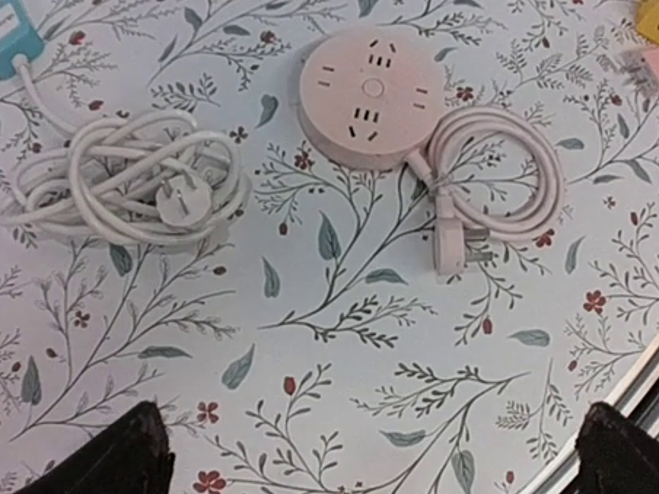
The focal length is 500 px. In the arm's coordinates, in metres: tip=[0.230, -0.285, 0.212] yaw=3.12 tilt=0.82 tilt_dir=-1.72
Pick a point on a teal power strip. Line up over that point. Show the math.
Teal power strip: at (5, 34)
Spot straight below the gripper: (325, 395)
Gap right in the picture ≈ -0.274 m
Gap up in the picture ≈ 0.242 m
Picture right, in the arm's axes = (cos(yaw), sin(yaw)) = (cos(3.12), sin(3.12)) = (-1.000, 0.022)
Picture up, in the arm's axes = (-sin(yaw), cos(yaw)) = (-0.022, -1.000)
Move = gap right × picture right + gap up × picture up = -0.274 × (-1.000, 0.022) + 0.242 × (-0.022, -1.000) = (0.269, -0.248) m
New position = tip + move = (0.230, -0.285) + (0.269, -0.248) = (0.499, -0.533) m
Length of the move = √(0.269² + (-0.248)²) = 0.366 m
Lined up before moving (within 0.02 m)? 0.366 ≥ 0.02, so no
